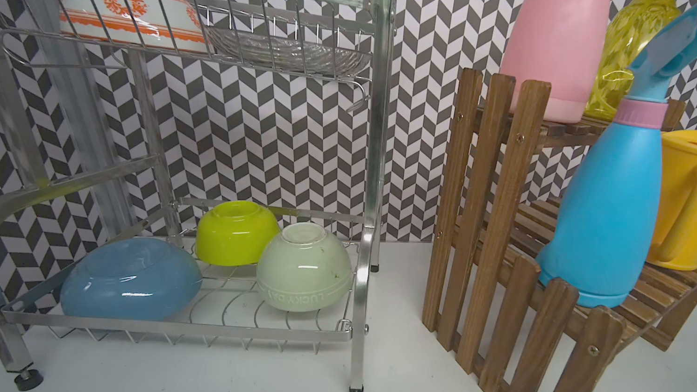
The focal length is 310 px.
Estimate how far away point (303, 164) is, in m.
0.571
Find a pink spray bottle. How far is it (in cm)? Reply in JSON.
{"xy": [555, 46], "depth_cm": 24.6}
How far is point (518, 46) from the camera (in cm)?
26.5
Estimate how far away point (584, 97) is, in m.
0.265
